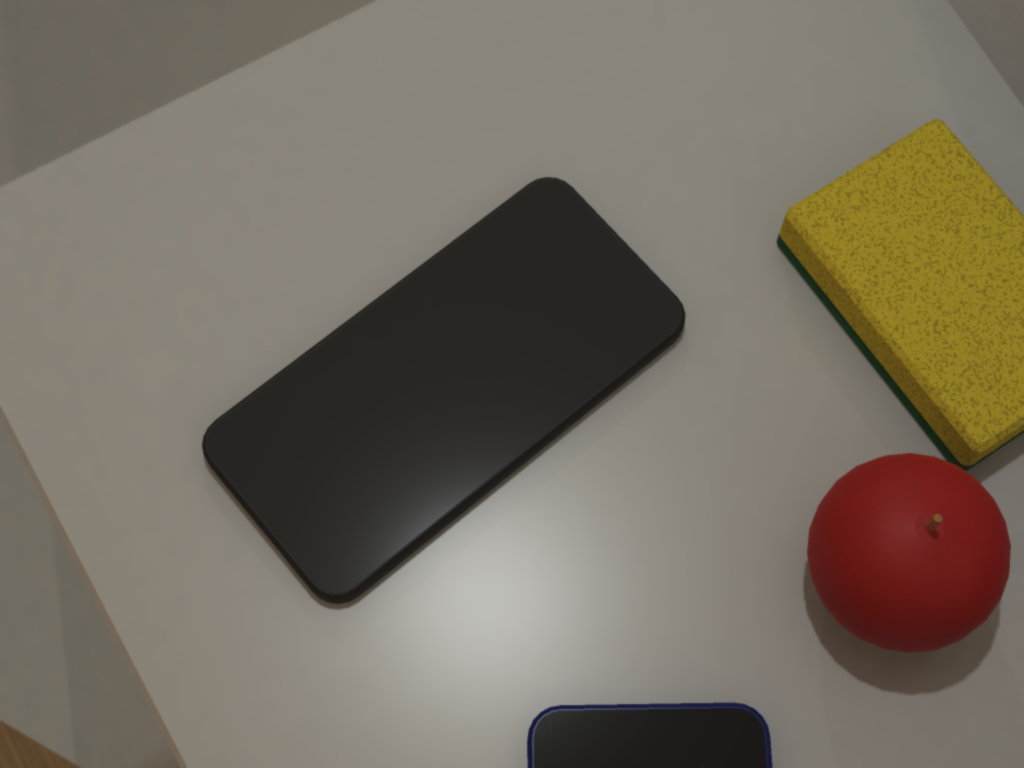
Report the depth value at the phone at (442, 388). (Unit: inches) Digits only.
22.1
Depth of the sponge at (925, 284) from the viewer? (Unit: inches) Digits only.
22.0
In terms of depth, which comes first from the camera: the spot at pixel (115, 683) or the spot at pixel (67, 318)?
spot at pixel (67, 318)
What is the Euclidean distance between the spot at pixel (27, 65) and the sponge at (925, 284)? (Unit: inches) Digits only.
52.1
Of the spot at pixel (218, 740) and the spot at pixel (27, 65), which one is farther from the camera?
spot at pixel (27, 65)
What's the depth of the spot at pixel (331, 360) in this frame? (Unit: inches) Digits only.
22.3
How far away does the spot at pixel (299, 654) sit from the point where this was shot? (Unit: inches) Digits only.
21.2
